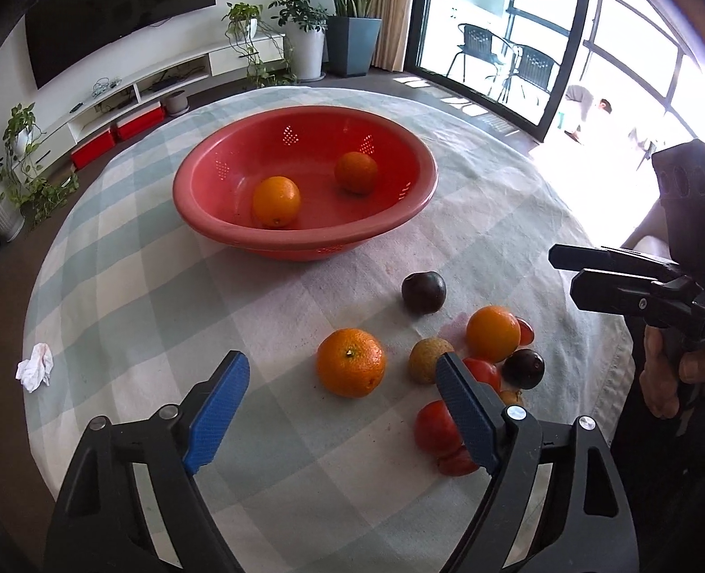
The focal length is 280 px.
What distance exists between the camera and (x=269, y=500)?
114mm

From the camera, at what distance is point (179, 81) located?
1175 millimetres

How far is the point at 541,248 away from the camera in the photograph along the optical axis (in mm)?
234

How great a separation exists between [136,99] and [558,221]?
211.0 cm

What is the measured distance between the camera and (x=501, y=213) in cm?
25.3

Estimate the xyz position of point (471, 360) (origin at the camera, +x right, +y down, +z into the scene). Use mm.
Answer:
(69, 43, 147)

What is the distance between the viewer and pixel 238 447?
0.13 m

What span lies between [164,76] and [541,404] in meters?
2.30

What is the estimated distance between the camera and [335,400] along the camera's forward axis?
152 millimetres

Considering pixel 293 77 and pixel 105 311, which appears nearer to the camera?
pixel 105 311

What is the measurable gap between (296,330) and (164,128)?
0.44 metres

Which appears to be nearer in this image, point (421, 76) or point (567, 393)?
point (567, 393)

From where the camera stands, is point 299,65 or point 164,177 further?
point 299,65

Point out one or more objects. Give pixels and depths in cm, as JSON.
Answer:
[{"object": "mandarin", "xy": [350, 362], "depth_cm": 13.6}]

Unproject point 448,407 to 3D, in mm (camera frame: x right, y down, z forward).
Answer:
(38, 48, 98)

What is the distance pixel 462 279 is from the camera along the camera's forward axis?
0.671 ft

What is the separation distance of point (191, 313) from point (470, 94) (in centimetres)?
253.0

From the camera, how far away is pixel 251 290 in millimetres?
184
